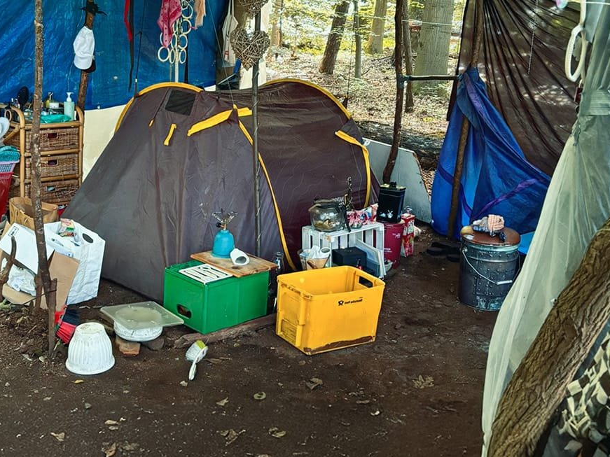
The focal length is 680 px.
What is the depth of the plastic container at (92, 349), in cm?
347.5
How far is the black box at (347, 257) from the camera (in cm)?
438.7
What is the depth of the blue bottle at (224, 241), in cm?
422.7
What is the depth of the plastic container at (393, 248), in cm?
513.7
